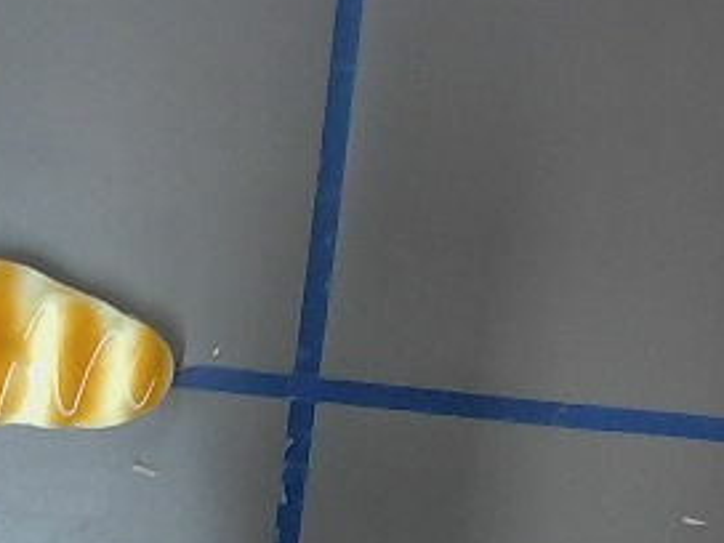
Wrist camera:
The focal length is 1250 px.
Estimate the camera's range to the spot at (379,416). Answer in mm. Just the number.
473

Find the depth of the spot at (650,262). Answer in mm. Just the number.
479

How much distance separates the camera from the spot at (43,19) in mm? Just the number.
445

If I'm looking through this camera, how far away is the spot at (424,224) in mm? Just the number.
468

